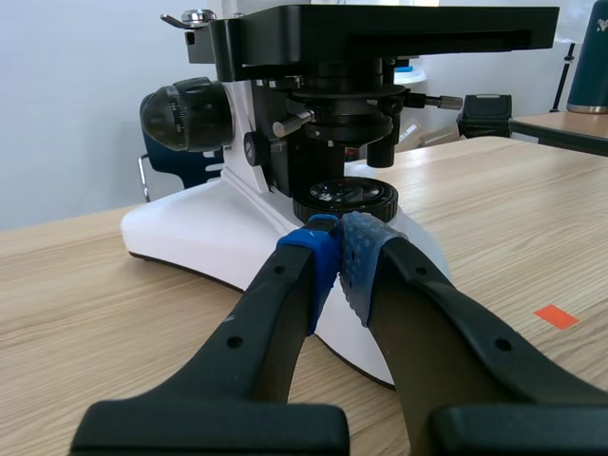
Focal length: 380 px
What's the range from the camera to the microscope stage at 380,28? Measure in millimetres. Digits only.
125

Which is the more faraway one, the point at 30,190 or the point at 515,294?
point at 30,190

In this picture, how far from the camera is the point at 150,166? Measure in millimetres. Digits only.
1095

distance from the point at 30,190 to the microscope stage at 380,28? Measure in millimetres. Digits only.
1169

